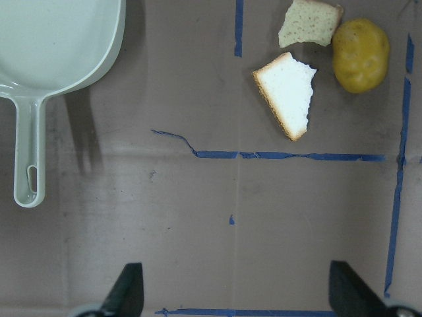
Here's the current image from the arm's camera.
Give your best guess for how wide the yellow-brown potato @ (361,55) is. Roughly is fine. 7 centimetres
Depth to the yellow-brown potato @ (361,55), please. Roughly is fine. 38 centimetres
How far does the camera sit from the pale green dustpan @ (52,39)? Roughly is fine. 41 centimetres
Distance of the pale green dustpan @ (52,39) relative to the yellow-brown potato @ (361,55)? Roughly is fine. 40 centimetres
